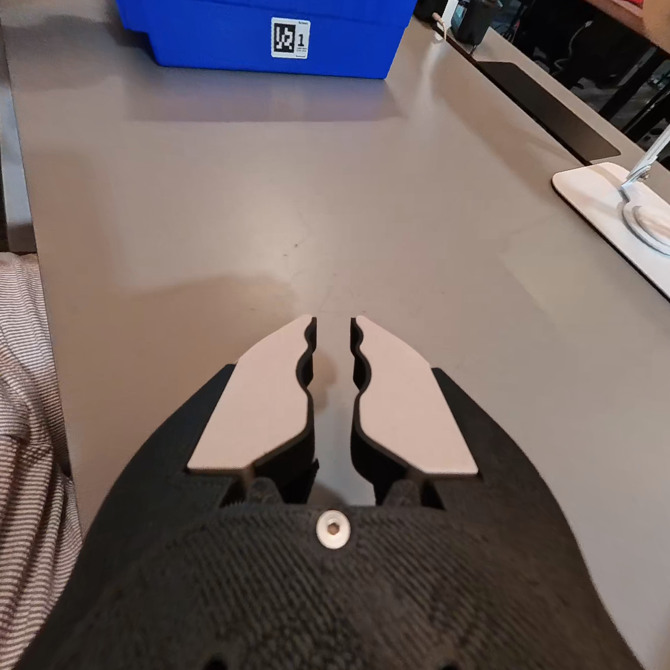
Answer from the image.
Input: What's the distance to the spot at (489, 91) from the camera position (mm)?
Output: 418 mm
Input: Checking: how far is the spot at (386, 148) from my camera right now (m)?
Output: 0.296 m
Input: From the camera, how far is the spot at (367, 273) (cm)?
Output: 21.5 cm
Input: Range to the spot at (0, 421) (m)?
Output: 0.194 m
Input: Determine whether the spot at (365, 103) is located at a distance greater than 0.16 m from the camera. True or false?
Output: True
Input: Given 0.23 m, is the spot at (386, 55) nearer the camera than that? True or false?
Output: False
